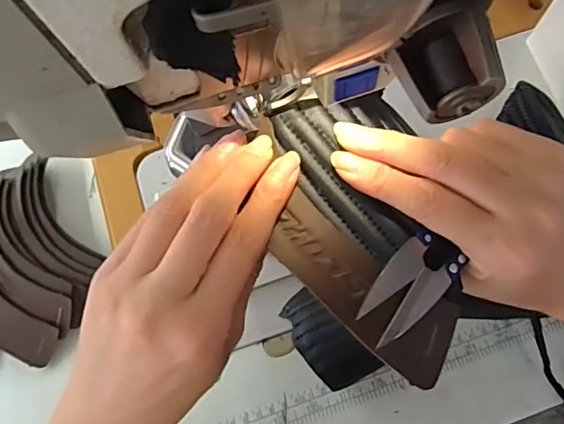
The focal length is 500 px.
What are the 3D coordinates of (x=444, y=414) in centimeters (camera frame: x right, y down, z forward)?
(11.7, 14.4, 35.6)

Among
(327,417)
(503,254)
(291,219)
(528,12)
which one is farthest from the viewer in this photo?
(528,12)

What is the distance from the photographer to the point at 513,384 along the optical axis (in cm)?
35.8

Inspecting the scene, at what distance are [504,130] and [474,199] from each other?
0.136 feet

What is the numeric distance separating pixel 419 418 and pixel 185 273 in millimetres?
246

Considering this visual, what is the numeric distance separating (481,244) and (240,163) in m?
0.104

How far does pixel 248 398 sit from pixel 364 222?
0.704ft

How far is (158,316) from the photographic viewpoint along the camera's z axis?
0.191 m

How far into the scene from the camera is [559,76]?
400mm

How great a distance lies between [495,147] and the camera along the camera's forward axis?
20.8 centimetres

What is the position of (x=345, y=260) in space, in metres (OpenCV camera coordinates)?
(0.027, 0.020, 0.209)

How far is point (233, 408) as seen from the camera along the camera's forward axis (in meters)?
0.377

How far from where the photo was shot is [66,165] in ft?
1.539

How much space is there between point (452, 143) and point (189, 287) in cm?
12.1

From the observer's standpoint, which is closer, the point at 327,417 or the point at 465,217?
the point at 465,217

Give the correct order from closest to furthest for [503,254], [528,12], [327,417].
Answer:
[503,254]
[327,417]
[528,12]

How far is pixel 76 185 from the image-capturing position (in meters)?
0.462

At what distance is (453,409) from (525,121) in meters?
0.225

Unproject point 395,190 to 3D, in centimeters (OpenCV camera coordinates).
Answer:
(4.8, -0.9, 20.7)

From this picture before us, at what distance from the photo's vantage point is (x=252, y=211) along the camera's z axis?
0.208 meters

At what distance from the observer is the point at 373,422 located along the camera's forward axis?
36.4 cm

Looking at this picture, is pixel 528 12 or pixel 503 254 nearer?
pixel 503 254
